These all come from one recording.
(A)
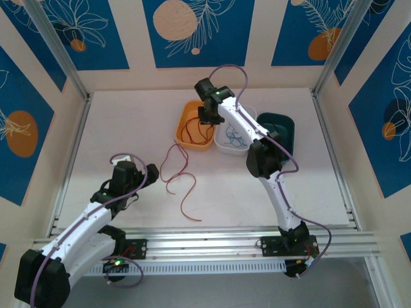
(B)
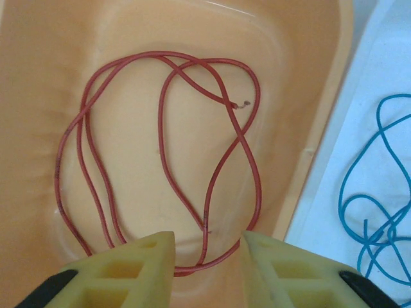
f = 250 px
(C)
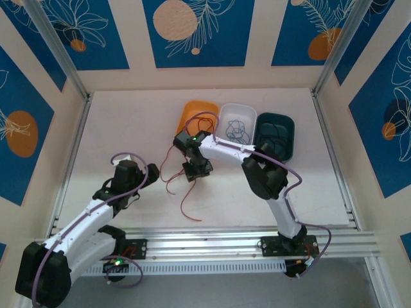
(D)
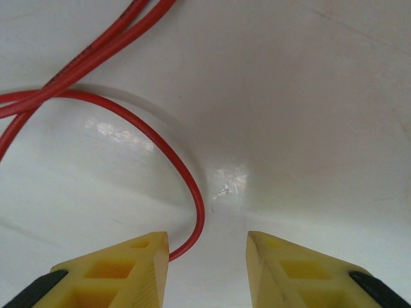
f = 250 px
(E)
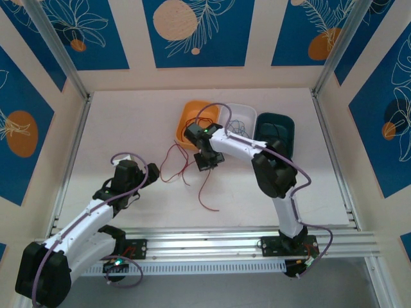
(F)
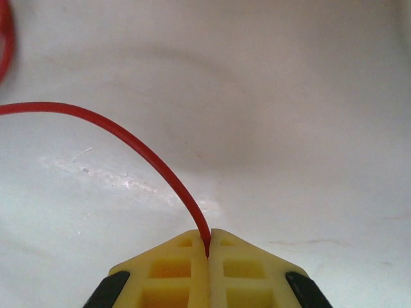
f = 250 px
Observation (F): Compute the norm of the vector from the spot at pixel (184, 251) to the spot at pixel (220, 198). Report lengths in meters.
Best guess: 0.051 metres.
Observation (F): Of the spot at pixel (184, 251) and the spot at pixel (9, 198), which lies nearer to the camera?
The spot at pixel (184, 251) is in front.
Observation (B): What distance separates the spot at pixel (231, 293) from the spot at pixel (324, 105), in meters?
Around 0.120 metres, point to point.
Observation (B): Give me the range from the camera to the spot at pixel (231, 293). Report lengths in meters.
0.153 metres, roughly.
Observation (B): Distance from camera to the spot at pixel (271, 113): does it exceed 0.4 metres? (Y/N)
N.
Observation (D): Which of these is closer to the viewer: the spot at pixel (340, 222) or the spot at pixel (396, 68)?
The closer one is the spot at pixel (396, 68).
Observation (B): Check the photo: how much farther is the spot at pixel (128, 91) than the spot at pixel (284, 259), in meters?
Looks like 0.109 metres.
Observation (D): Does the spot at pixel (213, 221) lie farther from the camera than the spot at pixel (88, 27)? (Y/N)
Y.
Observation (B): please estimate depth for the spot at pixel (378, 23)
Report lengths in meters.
Around 0.104 metres.
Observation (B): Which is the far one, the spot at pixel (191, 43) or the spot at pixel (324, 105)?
The spot at pixel (191, 43) is deeper.
